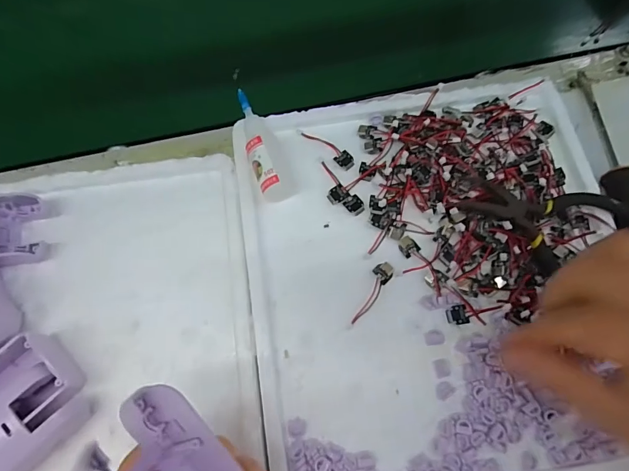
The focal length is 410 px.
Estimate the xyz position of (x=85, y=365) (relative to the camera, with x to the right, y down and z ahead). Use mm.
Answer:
(-145, 82, 259)

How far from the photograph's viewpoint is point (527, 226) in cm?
26.9

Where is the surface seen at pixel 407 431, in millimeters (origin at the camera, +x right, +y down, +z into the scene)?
(56, 119, 248)

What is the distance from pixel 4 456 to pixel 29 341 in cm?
6.0

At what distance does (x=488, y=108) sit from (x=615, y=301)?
7.19 inches

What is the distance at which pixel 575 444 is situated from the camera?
0.244 m

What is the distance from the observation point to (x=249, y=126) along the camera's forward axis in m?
0.300

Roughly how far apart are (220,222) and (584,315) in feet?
0.715

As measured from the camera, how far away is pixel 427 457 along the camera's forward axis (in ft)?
0.793

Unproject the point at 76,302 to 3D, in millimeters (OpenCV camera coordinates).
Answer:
(-160, 46, 275)

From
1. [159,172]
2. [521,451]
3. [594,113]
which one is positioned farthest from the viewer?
[594,113]

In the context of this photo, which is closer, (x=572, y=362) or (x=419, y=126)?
(x=572, y=362)

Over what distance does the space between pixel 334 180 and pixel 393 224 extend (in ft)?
0.178

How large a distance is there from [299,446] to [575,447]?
0.164 m

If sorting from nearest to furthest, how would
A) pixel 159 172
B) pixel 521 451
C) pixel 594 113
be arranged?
pixel 521 451, pixel 159 172, pixel 594 113

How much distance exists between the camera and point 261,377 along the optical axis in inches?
9.92

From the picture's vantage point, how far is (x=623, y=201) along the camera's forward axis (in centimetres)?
29.7

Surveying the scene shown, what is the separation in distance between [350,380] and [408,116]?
0.645 ft

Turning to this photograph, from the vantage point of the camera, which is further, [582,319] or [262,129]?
[262,129]

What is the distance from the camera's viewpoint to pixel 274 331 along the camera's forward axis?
26.7 centimetres

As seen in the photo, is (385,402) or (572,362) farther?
(385,402)

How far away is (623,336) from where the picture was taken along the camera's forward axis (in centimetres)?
17.7

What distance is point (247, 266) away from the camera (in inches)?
10.79
